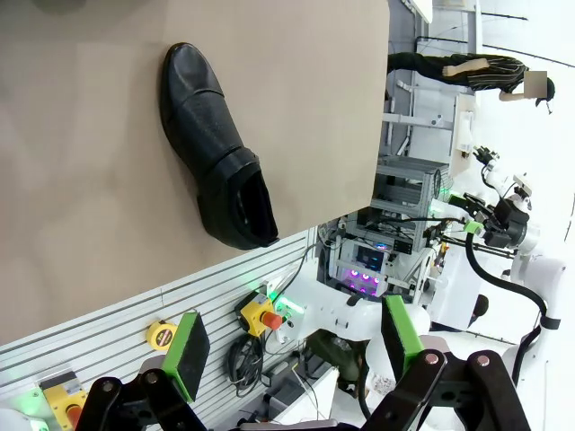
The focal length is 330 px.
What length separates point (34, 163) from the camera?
0.802 ft

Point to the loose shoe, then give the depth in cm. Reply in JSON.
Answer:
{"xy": [215, 148], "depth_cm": 35.3}

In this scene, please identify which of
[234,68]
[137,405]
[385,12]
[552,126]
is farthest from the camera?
[552,126]

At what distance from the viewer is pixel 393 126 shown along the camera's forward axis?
10.703ft

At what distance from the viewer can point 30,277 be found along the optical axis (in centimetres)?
26.1

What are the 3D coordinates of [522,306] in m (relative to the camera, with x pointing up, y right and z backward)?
(-1.039, 2.801, -3.148)

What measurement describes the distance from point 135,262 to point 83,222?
0.089 meters

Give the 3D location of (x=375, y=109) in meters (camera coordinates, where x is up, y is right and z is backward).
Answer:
(0.294, 0.226, -0.809)

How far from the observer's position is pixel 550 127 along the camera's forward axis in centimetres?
279.9

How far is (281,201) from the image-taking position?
58.1 cm

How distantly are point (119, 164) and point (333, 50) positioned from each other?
47.6cm

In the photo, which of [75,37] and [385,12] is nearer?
[75,37]

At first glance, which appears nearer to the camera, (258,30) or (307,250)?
(258,30)

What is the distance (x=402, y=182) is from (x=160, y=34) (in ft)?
9.116

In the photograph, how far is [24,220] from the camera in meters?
0.247

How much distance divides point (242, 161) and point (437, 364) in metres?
0.308

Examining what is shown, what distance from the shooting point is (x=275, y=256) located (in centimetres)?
84.0

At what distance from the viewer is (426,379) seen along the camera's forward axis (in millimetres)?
84
